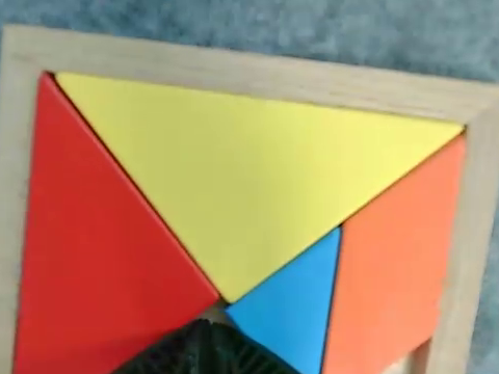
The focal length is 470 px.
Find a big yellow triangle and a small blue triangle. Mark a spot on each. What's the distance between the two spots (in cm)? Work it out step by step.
Big yellow triangle: at (252, 177), depth: about 10.9 cm
Small blue triangle: at (284, 314), depth: about 11.2 cm
Gap in the image plane: about 3.3 cm
Depth gap = 11.2 - 10.9 = 0.3 cm
Total distance = sqrt(gap in the image plane^2 + depth gap^2) = sqrt(3.3^2 + 0.3^2) = 3.3 cm
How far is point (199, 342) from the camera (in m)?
0.110
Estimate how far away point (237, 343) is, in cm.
11.0
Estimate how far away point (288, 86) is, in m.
0.109
